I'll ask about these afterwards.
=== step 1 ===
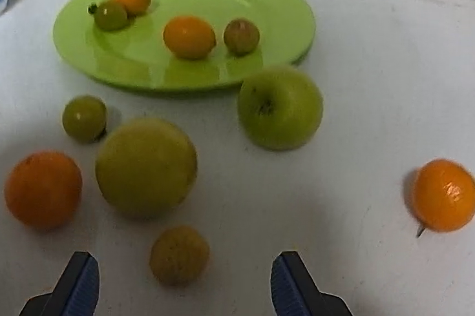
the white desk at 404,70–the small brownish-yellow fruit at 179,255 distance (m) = 0.25
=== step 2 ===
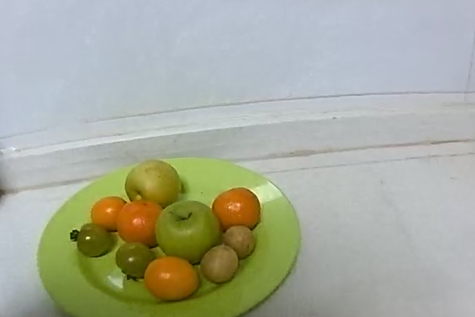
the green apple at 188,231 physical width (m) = 0.05
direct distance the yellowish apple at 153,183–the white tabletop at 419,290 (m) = 0.24
